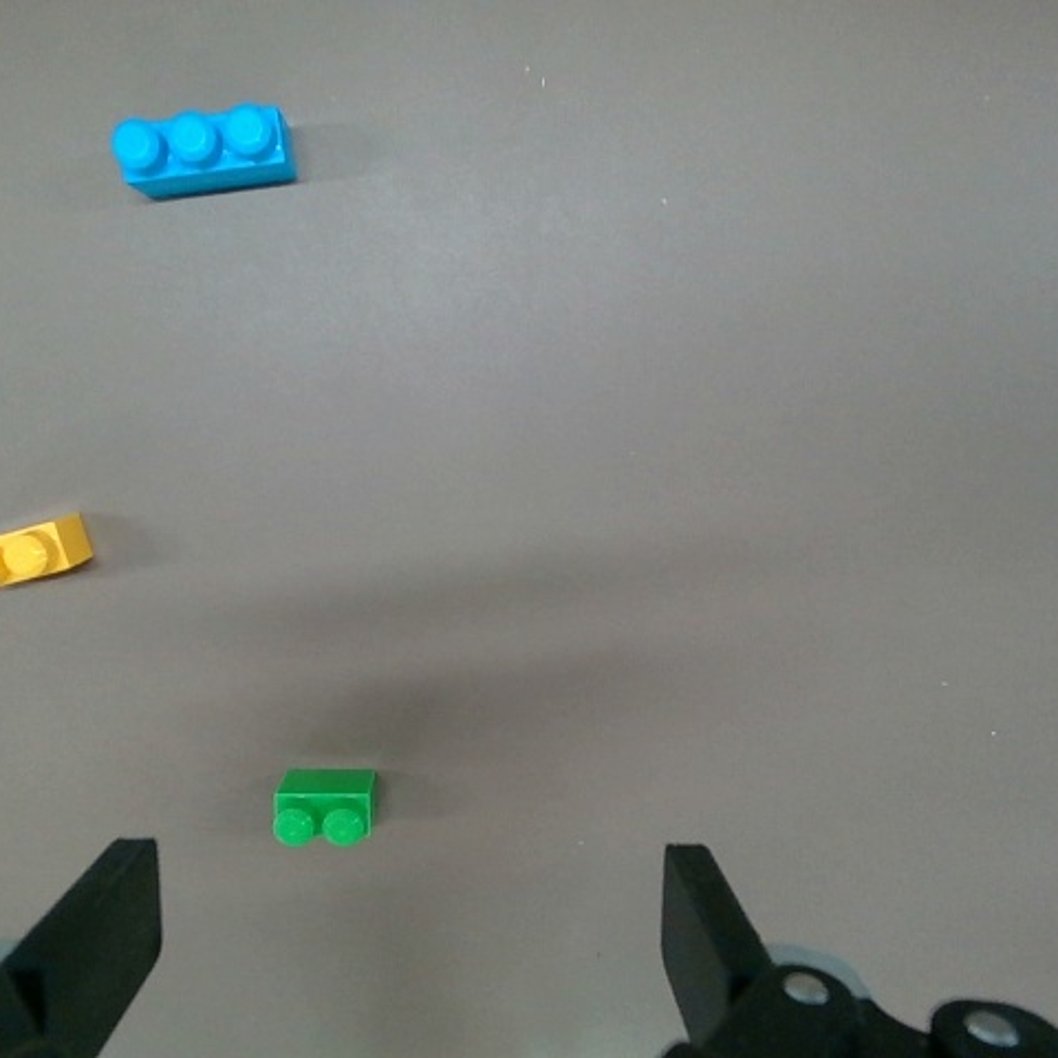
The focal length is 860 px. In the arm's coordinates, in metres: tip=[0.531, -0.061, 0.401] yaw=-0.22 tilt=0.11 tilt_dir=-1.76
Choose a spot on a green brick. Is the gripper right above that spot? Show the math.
Green brick: pixel (325, 810)
Spot straight below the gripper: (451, 508)
Offset right in the image ≈ -0.087 m
Offset up in the image ≈ -0.188 m
Image right, in the arm's axes = (cos(yaw), sin(yaw)) = (cos(-0.22), sin(-0.22)) = (0.976, -0.218)
Image up, in the arm's axes = (-sin(yaw), cos(yaw)) = (0.218, 0.976)
Move = offset right · image right + offset up · image up = -0.087 · (0.976, -0.218) + (-0.188) · (0.218, 0.976) = (-0.126, -0.165) m
New position = tip + move = (0.531, -0.061) + (-0.126, -0.165) = (0.405, -0.226) m
Distance to move = √((-0.126)² + (-0.165)²) = 0.208 m
Lined up (within 0.02 m)? 0.208 ≥ 0.02, so no
